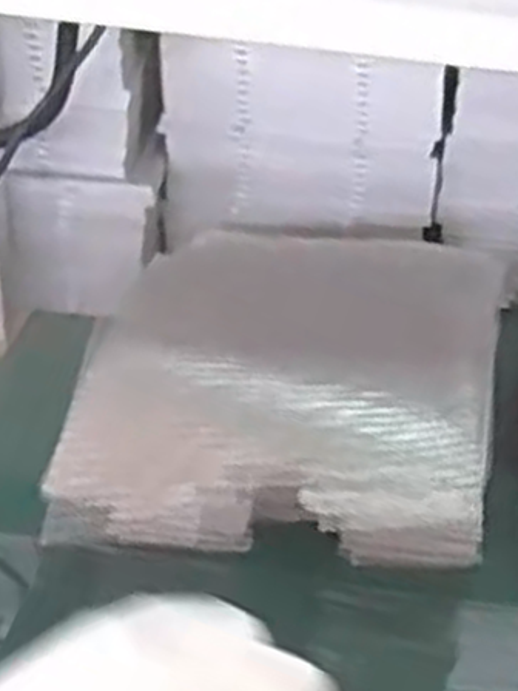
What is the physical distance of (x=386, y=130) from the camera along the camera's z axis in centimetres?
108.6

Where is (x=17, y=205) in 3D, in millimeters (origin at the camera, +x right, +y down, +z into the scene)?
(-211, -123, 1069)

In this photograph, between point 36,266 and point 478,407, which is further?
point 36,266

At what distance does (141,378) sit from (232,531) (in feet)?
0.480

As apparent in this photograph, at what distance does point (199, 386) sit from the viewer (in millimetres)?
828

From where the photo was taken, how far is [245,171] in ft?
3.695

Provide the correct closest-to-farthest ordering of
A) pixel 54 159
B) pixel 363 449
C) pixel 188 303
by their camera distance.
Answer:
pixel 363 449
pixel 188 303
pixel 54 159

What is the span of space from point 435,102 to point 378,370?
13.36 inches

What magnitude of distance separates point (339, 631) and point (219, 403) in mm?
234

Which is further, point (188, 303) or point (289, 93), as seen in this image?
point (289, 93)

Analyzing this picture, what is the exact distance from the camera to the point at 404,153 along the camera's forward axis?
3.595 ft

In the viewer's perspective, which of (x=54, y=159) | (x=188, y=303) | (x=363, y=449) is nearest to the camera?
(x=363, y=449)

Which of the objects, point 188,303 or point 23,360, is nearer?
point 188,303

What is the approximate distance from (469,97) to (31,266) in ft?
1.418

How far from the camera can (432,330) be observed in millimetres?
862

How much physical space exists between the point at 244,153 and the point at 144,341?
1.045 feet

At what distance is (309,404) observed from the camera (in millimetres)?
806

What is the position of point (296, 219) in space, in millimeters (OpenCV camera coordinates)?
(37, -121, 1146)

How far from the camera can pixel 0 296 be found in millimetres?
1107

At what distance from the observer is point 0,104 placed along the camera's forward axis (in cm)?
100.7

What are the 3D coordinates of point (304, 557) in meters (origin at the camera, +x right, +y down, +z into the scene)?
(0.036, 0.166, 0.925)

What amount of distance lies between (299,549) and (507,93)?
1.545ft

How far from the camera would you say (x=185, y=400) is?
0.819m
